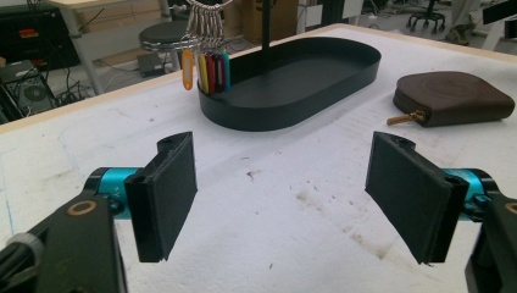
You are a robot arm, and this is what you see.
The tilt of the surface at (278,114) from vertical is 0°.
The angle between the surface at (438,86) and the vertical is 87°.
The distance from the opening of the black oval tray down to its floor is 2.8 centimetres.
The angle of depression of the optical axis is 38°.
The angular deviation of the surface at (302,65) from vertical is 88°.
